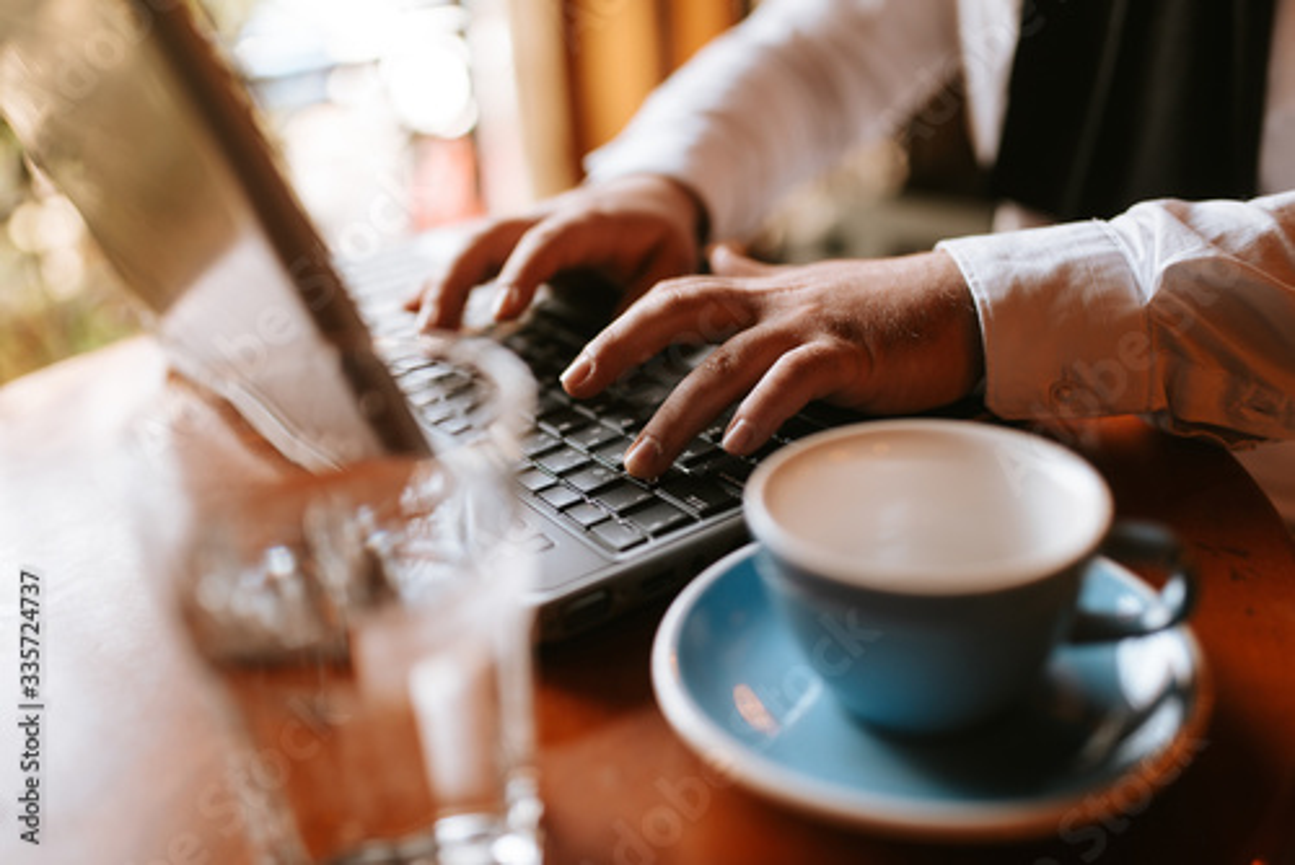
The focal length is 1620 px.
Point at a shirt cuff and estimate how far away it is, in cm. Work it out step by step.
Location: (1060, 322)
Opposite edges: (995, 236), (1127, 413)
Apparent size = √((1127 - 995)² + (413 - 236)²) = 221 px
Actual size ≈ 8.6 cm
Depth = focal length · actual size / apparent size = 1620 · 8.6 / 221 = 63.0 cm
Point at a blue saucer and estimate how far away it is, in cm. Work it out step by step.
Location: (928, 780)
Opposite edges: (659, 697), (1197, 749)
Apparent size = √((1197 - 659)² + (749 - 697)²) = 541 px
Actual size ≈ 15.4 cm
Depth = focal length · actual size / apparent size = 1620 · 15.4 / 541 = 46.1 cm
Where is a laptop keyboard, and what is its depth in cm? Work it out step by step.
Location: (591, 436)
Opposite edges: (363, 312), (742, 488)
Apparent size = √((742 - 363)² + (488 - 312)²) = 418 px
Actual size ≈ 15.4 cm
Depth = focal length · actual size / apparent size = 1620 · 15.4 / 418 = 59.7 cm
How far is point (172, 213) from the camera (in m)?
0.609
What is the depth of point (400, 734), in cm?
43.9
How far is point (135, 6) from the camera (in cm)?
56.3
